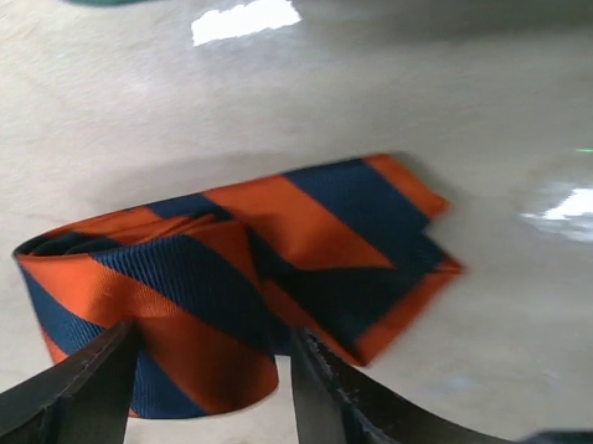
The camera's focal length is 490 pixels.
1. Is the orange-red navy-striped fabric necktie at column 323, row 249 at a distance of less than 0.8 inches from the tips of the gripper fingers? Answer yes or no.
no
